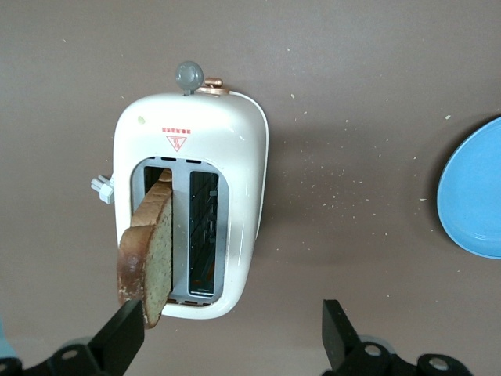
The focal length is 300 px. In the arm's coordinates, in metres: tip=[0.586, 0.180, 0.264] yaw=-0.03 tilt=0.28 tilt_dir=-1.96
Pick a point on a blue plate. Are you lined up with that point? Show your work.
Blue plate: pixel (468, 200)
Where the gripper would land: (254, 215)
Error right in the image ≈ 0.273 m
Error up in the image ≈ -0.038 m (measured parallel to the ground, though from here the point appears above the landing spot)
Image right, in the arm's axes = (cos(yaw), sin(yaw)) = (cos(-0.03), sin(-0.03)) = (1.000, -0.030)
Image up, in the arm's axes = (-sin(yaw), cos(yaw)) = (0.030, 1.000)
Move = error right · image right + error up · image up = 0.273 · (1.000, -0.030) + (-0.038) · (0.030, 1.000) = (0.272, -0.046) m
New position = tip + move = (0.586, 0.180) + (0.272, -0.046) = (0.858, 0.134) m
Length of the move = √(0.272² + (-0.046)²) = 0.276 m
Lined up (within 0.02 m)? 0.276 ≥ 0.02, so no
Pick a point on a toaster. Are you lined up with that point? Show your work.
Toaster: pixel (204, 132)
Where the gripper would land: (254, 215)
Error right in the image ≈ -0.038 m
Error up in the image ≈ 0.076 m
Image right, in the arm's axes = (cos(yaw), sin(yaw)) = (cos(-0.03), sin(-0.03)) = (1.000, -0.030)
Image up, in the arm's axes = (-sin(yaw), cos(yaw)) = (0.030, 1.000)
Move = error right · image right + error up · image up = -0.038 · (1.000, -0.030) + 0.076 · (0.030, 1.000) = (-0.036, 0.077) m
New position = tip + move = (0.586, 0.180) + (-0.036, 0.077) = (0.550, 0.257) m
Length of the move = √((-0.036)² + 0.077²) = 0.085 m
Lined up (within 0.02 m)? 0.085 ≥ 0.02, so no
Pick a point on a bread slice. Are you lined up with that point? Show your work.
Bread slice: pixel (145, 251)
Where the gripper would land: (254, 215)
Error right in the image ≈ -0.071 m
Error up in the image ≈ 0.002 m
Image right, in the arm's axes = (cos(yaw), sin(yaw)) = (cos(-0.03), sin(-0.03)) = (1.000, -0.030)
Image up, in the arm's axes = (-sin(yaw), cos(yaw)) = (0.030, 1.000)
Move = error right · image right + error up · image up = -0.071 · (1.000, -0.030) + 0.002 · (0.030, 1.000) = (-0.071, 0.004) m
New position = tip + move = (0.586, 0.180) + (-0.071, 0.004) = (0.515, 0.184) m
Length of the move = √((-0.071)² + 0.004²) = 0.071 m
Lined up (within 0.02 m)? 0.071 ≥ 0.02, so no
